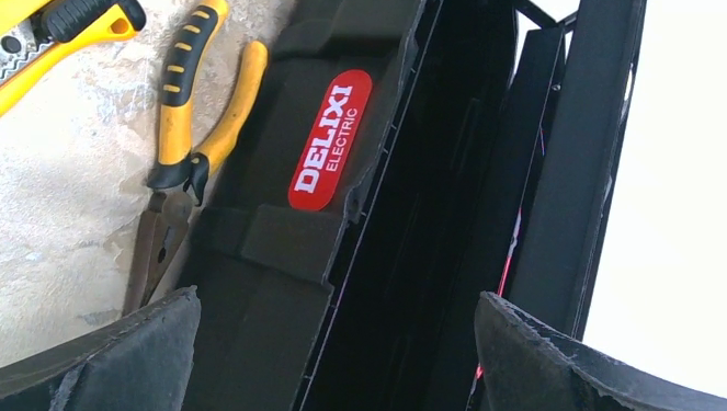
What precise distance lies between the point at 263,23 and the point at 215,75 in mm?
50

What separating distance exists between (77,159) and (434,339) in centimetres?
25.4

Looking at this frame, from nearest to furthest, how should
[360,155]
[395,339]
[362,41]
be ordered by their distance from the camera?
[360,155] → [362,41] → [395,339]

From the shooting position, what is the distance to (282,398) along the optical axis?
6.84 inches

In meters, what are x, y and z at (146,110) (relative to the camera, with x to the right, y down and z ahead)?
(-0.101, -0.044, 0.218)

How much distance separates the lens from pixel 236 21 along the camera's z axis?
26.0cm

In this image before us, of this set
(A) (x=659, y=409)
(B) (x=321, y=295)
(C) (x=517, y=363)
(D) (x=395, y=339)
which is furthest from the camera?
(D) (x=395, y=339)

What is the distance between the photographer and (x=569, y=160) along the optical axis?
0.714 ft

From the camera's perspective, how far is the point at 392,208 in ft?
1.256

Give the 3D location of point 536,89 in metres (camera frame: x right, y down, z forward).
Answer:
(0.137, -0.092, 0.374)

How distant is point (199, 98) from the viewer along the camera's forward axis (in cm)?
24.5

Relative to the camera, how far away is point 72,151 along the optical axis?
0.191 meters

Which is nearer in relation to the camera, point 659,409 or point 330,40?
point 659,409

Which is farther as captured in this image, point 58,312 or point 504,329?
point 58,312

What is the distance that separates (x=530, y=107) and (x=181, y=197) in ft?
0.888

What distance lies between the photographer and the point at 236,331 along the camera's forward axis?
0.650ft

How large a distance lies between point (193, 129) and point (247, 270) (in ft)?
0.282

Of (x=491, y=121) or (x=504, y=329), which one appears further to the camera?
(x=491, y=121)

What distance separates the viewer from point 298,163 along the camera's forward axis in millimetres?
228

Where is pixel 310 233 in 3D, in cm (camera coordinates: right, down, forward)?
(-2.1, 1.2, 18.9)

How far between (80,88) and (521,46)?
0.338 metres

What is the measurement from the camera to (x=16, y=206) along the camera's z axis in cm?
17.5

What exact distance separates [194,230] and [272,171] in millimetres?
53
